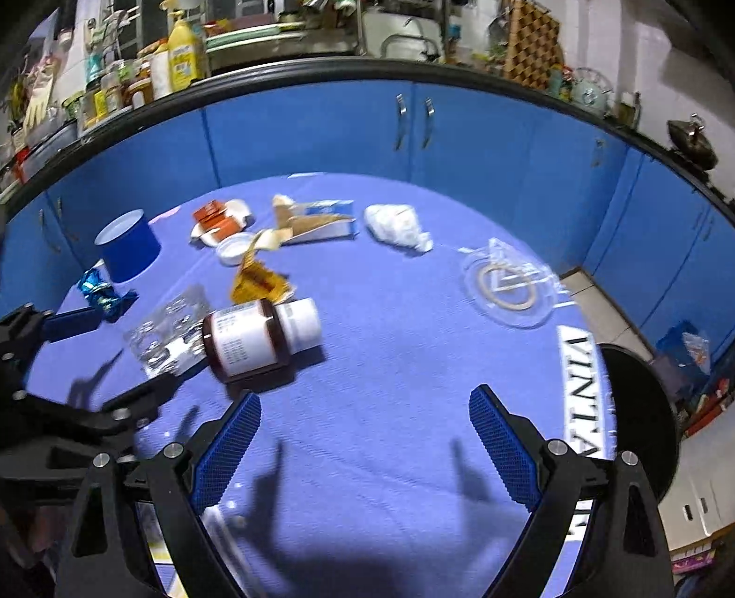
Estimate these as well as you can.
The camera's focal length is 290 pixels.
From this vantage point, how far off is the spot at <400, 505>, in centimetres? Answer in JSON. Answer: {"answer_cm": 11.6}
distance from camera to the brown pill bottle located at <260, 337>, in centimetres? Answer in JSON. Answer: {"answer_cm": 14.4}
camera to the spot at <262, 171> distance pls
Give it in centimetres. Answer in JSON. Answer: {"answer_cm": 45.2}
Please identify which of the spot at <515, 374> and the spot at <519, 116> is nearest the camera. Answer in JSON. Answer: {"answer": "spot at <515, 374>"}
Work out how far the spot at <503, 345> is from the camera's viewpoint. Give it in centimetres. Answer in JSON. Answer: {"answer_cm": 18.8}
Can you tell how far the spot at <471, 386> is from the camera, in centimetres? Answer in JSON. Answer: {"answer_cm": 16.6}
How far does the spot at <296, 388> sit from the brown pill bottle located at <260, 337>, in centimetres? Answer in JSON. Answer: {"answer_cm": 4.2}
